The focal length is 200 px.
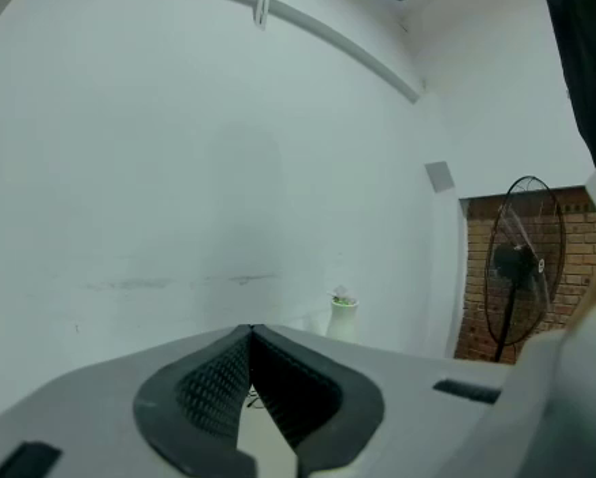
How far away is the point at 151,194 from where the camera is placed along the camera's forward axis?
1.339 ft

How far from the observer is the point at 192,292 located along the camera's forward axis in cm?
47.6

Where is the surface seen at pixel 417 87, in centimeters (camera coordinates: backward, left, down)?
(-126.7, -94.1, -107.3)

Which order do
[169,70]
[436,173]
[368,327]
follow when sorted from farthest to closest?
[436,173]
[368,327]
[169,70]

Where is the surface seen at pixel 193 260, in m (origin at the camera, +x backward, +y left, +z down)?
(-0.477, 0.261, 0.059)

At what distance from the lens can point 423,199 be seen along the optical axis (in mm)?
1277

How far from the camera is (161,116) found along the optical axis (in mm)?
405

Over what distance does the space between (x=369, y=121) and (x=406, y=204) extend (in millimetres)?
481

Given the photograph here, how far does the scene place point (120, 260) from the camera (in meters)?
0.368

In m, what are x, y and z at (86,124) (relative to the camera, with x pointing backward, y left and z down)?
(-0.289, 0.501, -0.284)

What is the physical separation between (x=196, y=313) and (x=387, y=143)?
1.143m

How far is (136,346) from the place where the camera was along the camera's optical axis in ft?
1.273

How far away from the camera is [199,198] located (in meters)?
0.481

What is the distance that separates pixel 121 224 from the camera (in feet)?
1.207

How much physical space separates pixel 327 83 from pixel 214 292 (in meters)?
0.922

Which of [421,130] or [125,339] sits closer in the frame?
[125,339]

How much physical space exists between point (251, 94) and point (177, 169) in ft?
1.155

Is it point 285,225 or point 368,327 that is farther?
point 368,327

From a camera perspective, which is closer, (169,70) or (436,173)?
(169,70)

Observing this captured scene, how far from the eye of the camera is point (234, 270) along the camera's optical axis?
54.5cm

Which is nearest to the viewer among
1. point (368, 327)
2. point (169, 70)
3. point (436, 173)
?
point (169, 70)

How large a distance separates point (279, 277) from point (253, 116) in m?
0.509

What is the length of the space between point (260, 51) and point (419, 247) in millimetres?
1297
